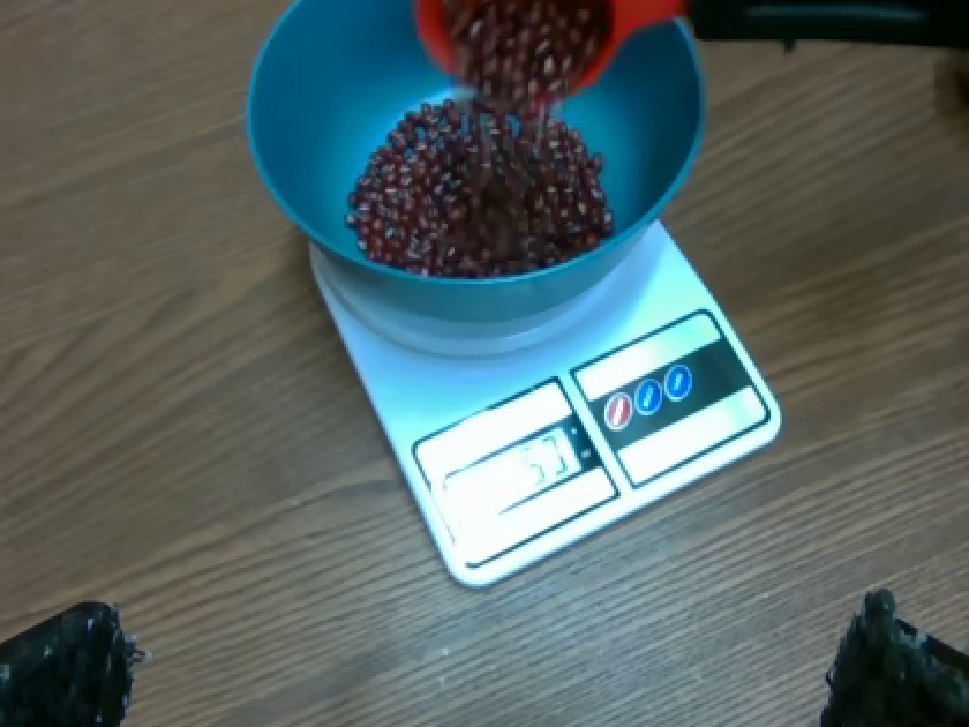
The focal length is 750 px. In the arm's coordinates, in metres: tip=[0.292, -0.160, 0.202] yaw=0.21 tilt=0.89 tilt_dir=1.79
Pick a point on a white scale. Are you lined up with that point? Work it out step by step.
White scale: pixel (561, 414)
Spot straight below the gripper: (498, 703)
Offset right in the image: about 0.025 m
Offset up in the image: about 0.109 m
Image right, in the arm's axes = (cos(yaw), sin(yaw)) = (cos(0.21), sin(0.21)) = (0.978, 0.208)
Image up, in the arm's axes = (-sin(yaw), cos(yaw)) = (-0.208, 0.978)
Move = offset right * image right + offset up * image up = 0.025 * (0.978, 0.208) + 0.109 * (-0.208, 0.978) = (0.002, 0.112) m
Target = tip + move = (0.292, -0.160) + (0.002, 0.112) = (0.294, -0.048) m
Distance to move = sqrt(0.002^2 + 0.112^2) = 0.112 m
Lined up (within 0.02 m)? 0.112 >= 0.02, so no
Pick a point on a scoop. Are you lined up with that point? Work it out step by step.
Scoop: pixel (642, 10)
Spot straight below the gripper: (498, 703)
Offset right in the image: about 0.043 m
Offset up in the image: about 0.183 m
Image right, in the arm's axes = (cos(yaw), sin(yaw)) = (cos(0.21), sin(0.21)) = (0.978, 0.208)
Image up, in the arm's axes = (-sin(yaw), cos(yaw)) = (-0.208, 0.978)
Move = offset right * image right + offset up * image up = 0.043 * (0.978, 0.208) + 0.183 * (-0.208, 0.978) = (0.004, 0.188) m
Target = tip + move = (0.292, -0.160) + (0.004, 0.188) = (0.296, 0.028) m
Distance to move = sqrt(0.004^2 + 0.188^2) = 0.188 m
Lined up (within 0.02 m)? 0.188 >= 0.02, so no
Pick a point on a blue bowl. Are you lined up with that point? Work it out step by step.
Blue bowl: pixel (344, 77)
Spot straight below the gripper: (498, 703)
Offset right in the image: about -0.065 m
Offset up in the image: about 0.242 m
Image right, in the arm's axes = (cos(yaw), sin(yaw)) = (cos(0.21), sin(0.21)) = (0.978, 0.208)
Image up, in the arm's axes = (-sin(yaw), cos(yaw)) = (-0.208, 0.978)
Move = offset right * image right + offset up * image up = -0.065 * (0.978, 0.208) + 0.242 * (-0.208, 0.978) = (-0.114, 0.223) m
Target = tip + move = (0.292, -0.160) + (-0.114, 0.223) = (0.178, 0.063) m
Distance to move = sqrt((-0.114)^2 + 0.223^2) = 0.250 m
Lined up (within 0.02 m)? 0.250 >= 0.02, so no
